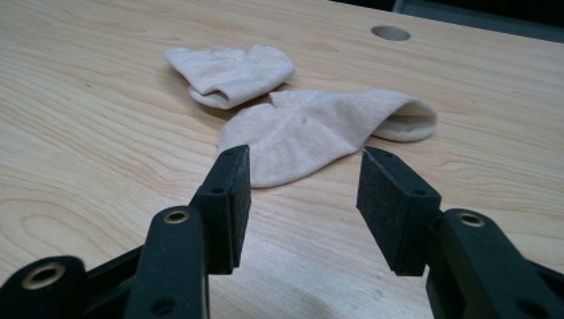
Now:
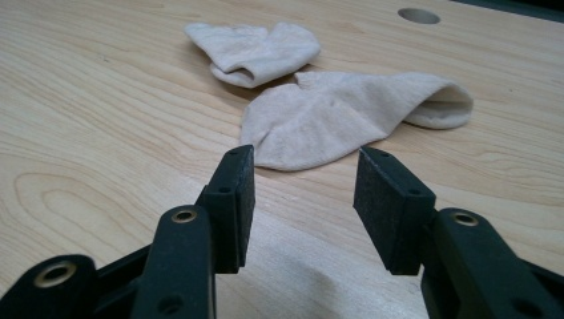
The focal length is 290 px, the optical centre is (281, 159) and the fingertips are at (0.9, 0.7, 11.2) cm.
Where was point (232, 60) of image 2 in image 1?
[209, 83]
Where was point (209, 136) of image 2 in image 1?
[187, 156]
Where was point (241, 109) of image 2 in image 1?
[218, 129]
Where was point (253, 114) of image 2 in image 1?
[228, 135]
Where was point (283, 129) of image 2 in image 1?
[257, 147]
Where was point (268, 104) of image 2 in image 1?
[242, 124]
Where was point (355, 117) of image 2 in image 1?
[326, 133]
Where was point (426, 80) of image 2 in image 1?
[390, 97]
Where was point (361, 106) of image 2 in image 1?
[331, 123]
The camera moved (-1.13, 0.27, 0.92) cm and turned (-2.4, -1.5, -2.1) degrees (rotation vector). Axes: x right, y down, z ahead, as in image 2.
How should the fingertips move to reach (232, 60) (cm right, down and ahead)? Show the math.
In image 1: (209, 83)
Lens distortion: small
Without the rotation = (209, 83) rotated by (2.4, 1.5, 2.1) degrees = (219, 68)
Disparity in x = 219 - 232 = -13 px
Pixels from centre = 219 - 281 = -62 px
Depth = (focal length * move right - pixels from centre * move ahead) / disparity = (290 * (-1.13) - (-62) * 0.92) / (-13) = (-327.7 - (-57.04)) / (-13) = -270.66 / (-13) = 20.8 cm
Right of the camera = (x - centre x) * depth / focal length = (232 - 281) * 20.8 / 290 = -3.5 cm
Down from the camera = (y - centre y) * depth / focal length = (60 - 159) * 20.8 / 290 = -7.1 cm
Offset = (right, down, depth) - fingertips = (-3.5, -7.1, 20.8) - (0.9, 0.7, 11.2) = (-4.4, -7.8, 9.6) cm
Between the fingers? no
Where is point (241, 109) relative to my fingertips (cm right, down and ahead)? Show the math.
In image 1: (218, 129)
Lens distortion: small
Without the rotation = (218, 129) rotated by (2.4, 1.5, 2.1) degrees = (227, 115)
Disparity in x = 227 - 241 = -14 px
Pixels from centre = 227 - 281 = -54 px
Depth = (focal length * move right - pixels from centre * move ahead) / disparity = (290 * (-1.13) - (-54) * 0.92) / (-14) = (-327.7 - (-49.68)) / (-14) = -278.02 / (-14) = 19.9 cm
Right of the camera = (x - centre x) * depth / focal length = (241 - 281) * 19.9 / 290 = -2.7 cm
Down from the camera = (y - centre y) * depth / focal length = (109 - 159) * 19.9 / 290 = -3.4 cm
Offset = (right, down, depth) - fingertips = (-2.7, -3.4, 19.9) - (0.9, 0.7, 11.2) = (-3.6, -4.1, 8.7) cm
Between the fingers? no
